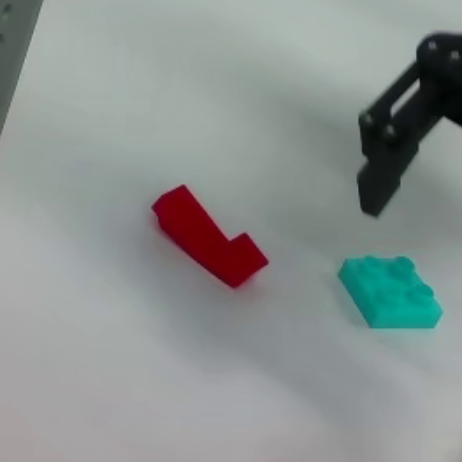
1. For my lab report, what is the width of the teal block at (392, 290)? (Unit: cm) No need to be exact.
Approximately 4 centimeters
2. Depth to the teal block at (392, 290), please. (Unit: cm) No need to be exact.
Approximately 43 centimeters
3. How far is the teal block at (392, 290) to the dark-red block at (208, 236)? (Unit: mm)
Approximately 78 millimeters
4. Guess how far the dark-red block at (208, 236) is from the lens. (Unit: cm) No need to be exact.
Approximately 42 centimeters
